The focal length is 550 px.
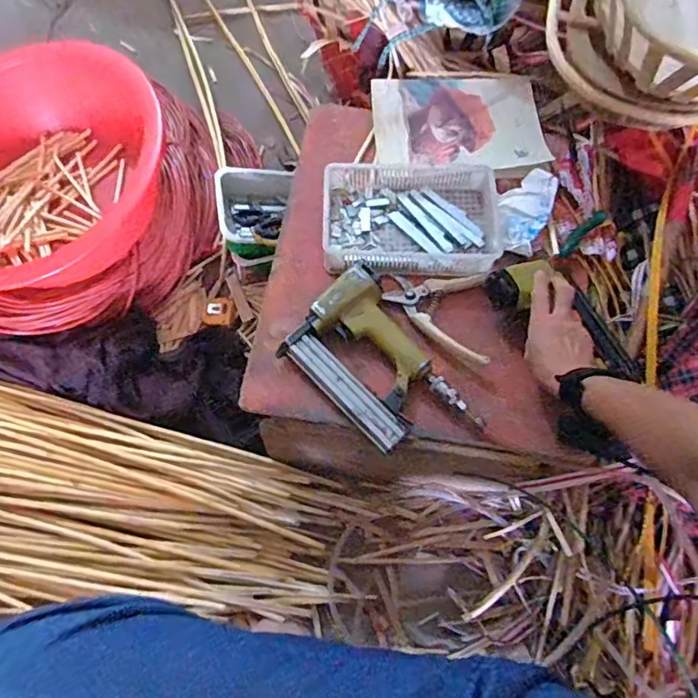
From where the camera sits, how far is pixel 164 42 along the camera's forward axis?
126.6 centimetres

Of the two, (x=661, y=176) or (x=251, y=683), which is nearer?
(x=251, y=683)

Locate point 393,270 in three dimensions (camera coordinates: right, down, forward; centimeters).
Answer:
(6.1, -10.7, 75.7)

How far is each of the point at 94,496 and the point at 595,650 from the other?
76.8cm

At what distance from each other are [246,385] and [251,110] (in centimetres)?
77.8

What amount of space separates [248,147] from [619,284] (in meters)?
0.750

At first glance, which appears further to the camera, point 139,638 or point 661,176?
point 661,176

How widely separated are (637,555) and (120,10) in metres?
1.500

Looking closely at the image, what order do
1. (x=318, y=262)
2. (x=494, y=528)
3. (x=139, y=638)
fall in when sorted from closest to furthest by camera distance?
(x=139, y=638)
(x=318, y=262)
(x=494, y=528)

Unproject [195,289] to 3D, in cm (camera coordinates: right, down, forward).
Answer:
(-27.7, -10.8, 100.0)

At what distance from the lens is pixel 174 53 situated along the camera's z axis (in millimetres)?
1247

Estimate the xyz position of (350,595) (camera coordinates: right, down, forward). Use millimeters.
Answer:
(2, 366, 814)

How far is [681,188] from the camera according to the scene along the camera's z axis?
75.4 centimetres

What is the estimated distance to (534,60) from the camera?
0.955m

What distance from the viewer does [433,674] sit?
1.441 ft

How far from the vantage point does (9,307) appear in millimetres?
889

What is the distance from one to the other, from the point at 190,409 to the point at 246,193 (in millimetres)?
391

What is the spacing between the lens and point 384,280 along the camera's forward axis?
752 mm

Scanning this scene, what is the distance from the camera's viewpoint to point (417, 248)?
2.548ft

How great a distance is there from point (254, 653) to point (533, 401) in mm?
443

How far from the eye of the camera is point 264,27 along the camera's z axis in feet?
4.191

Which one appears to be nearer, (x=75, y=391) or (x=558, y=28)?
(x=558, y=28)

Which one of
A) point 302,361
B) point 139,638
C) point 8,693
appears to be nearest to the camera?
point 8,693
